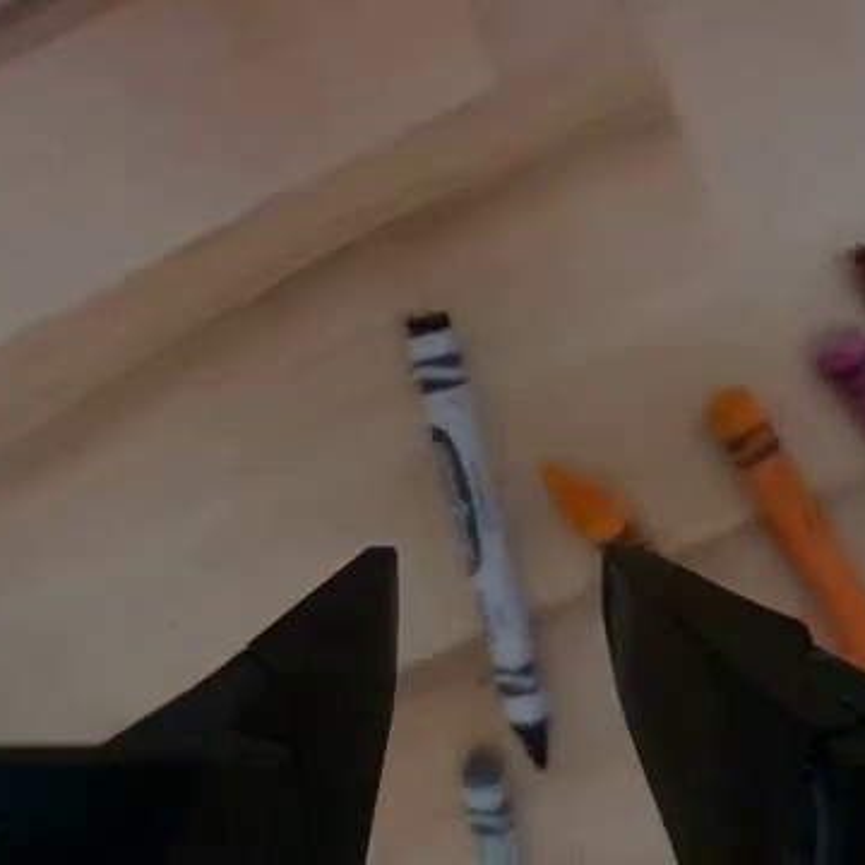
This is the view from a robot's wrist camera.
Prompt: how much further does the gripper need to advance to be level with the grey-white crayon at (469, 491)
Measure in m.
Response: 0.042 m.

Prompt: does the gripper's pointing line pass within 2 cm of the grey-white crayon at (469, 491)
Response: Yes.

